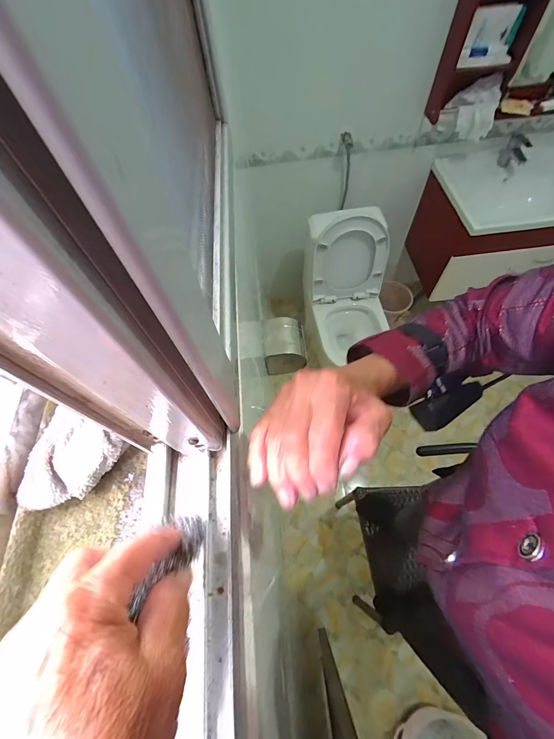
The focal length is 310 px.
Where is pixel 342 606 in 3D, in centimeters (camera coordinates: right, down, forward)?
(28.2, 102.5, 133.8)

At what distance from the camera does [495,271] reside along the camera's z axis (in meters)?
1.547

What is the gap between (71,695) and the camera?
0.317 ft

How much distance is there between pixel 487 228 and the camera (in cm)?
129.6

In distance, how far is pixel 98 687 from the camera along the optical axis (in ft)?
0.329

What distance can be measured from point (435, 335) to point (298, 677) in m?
1.499

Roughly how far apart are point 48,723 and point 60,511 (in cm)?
21.0

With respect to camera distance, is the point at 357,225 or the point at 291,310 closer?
the point at 357,225

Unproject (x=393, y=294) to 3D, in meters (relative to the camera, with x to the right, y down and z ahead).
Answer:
(0.716, -0.461, 1.911)

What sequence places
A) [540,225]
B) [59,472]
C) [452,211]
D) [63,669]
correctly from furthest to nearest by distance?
1. [452,211]
2. [540,225]
3. [59,472]
4. [63,669]

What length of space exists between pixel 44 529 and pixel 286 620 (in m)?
1.410

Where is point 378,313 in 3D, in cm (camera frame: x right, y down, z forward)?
(56.7, -31.2, 173.8)

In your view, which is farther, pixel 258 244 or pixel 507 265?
pixel 258 244

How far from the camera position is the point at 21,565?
250 millimetres

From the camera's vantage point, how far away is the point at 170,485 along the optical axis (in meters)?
0.245

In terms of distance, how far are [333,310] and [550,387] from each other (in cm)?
150.8

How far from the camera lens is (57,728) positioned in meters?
0.091

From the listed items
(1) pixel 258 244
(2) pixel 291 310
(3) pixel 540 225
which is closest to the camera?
(3) pixel 540 225

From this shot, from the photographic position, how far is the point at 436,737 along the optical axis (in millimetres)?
1087

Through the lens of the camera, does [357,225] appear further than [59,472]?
Yes

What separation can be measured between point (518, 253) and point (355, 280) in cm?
75.7

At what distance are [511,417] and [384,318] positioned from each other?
1616 mm

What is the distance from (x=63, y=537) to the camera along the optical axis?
0.839 feet
